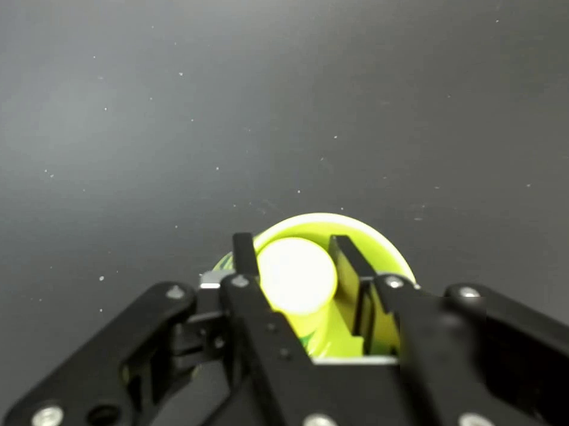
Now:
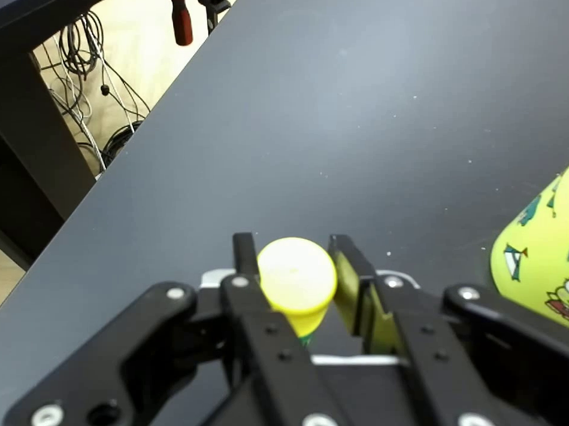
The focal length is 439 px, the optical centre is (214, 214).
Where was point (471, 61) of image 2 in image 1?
[256, 33]
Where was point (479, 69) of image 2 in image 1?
[261, 45]
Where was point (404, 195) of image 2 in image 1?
[135, 208]
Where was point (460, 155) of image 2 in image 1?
[208, 161]
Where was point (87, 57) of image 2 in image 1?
out of view
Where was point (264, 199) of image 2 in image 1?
out of view
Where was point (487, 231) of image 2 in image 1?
[210, 255]
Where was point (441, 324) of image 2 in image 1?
on the gripper
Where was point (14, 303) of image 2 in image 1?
out of view
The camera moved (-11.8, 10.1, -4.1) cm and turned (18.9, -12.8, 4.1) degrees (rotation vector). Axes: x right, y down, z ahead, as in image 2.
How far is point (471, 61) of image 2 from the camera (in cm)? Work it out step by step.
Match in image 1: (256, 33)
Lens distortion: small
With the camera's turn undone = (256, 33) rotated by (-18.9, 12.8, -4.1) degrees = (344, 178)
Disparity in x = 344 - 471 = -127 px
Pixels from centre = 344 - 214 = 130 px
Depth = (focal length * move right - pixels from centre * move ahead) / disparity = (439 * (-11.8) - 130 * (-4.1)) / (-127) = (-5180.2 - (-533)) / (-127) = -4647.2 / (-127) = 36.6 cm
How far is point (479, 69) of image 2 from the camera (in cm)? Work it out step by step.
Match in image 1: (261, 45)
Lens distortion: small
With the camera's turn undone = (261, 45) rotated by (-18.9, 12.8, -4.1) degrees = (351, 188)
Disparity in x = 351 - 479 = -128 px
Pixels from centre = 351 - 214 = 137 px
Depth = (focal length * move right - pixels from centre * move ahead) / disparity = (439 * (-11.8) - 137 * (-4.1)) / (-128) = (-5180.2 - (-561.7)) / (-128) = -4618.5 / (-128) = 36.1 cm
